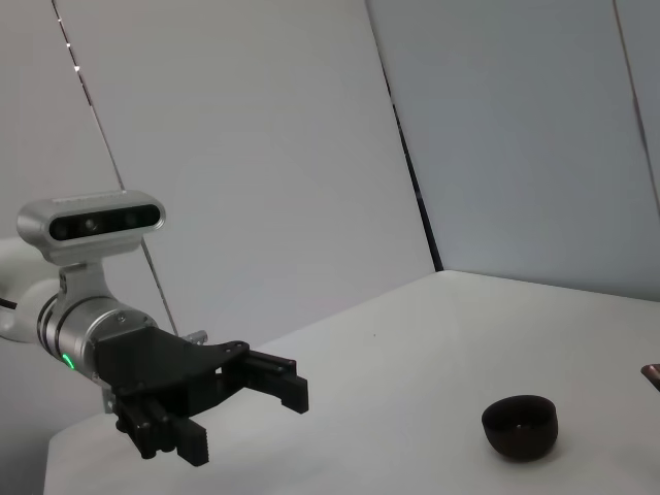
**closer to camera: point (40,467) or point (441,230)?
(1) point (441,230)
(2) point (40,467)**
(2)

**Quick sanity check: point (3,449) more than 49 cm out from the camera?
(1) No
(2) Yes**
(2)

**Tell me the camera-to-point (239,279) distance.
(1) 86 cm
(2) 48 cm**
(1)

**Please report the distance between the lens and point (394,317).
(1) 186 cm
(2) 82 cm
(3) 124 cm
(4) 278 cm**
(2)

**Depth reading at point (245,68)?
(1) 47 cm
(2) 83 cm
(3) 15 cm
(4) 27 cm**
(2)

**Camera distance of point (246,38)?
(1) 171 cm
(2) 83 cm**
(2)

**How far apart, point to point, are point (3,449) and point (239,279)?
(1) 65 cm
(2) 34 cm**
(2)

